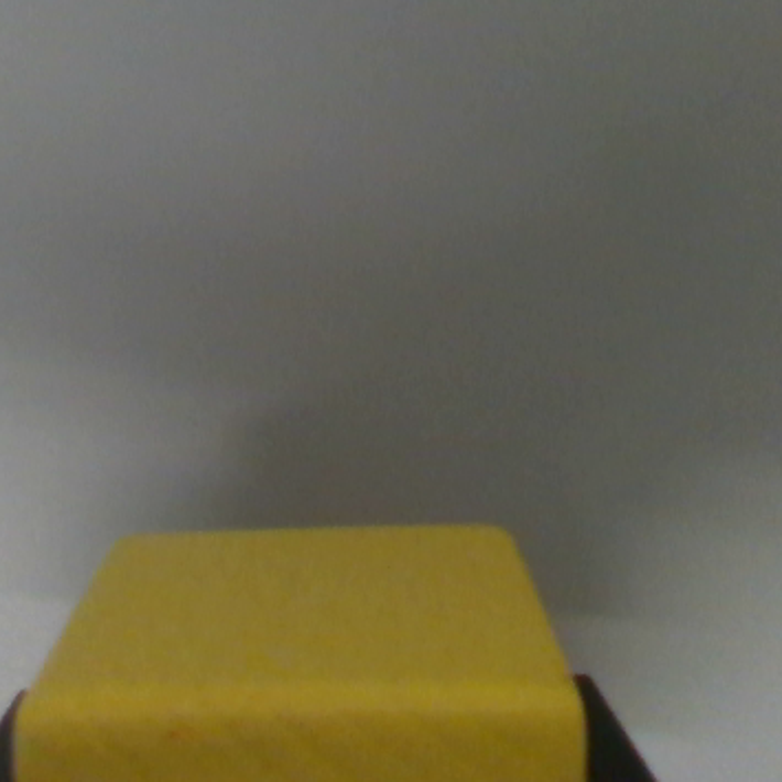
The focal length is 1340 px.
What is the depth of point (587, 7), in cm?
15.1
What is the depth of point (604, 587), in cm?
15.9
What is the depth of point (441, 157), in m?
0.154
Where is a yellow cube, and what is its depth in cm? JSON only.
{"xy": [252, 699], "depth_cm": 10.2}
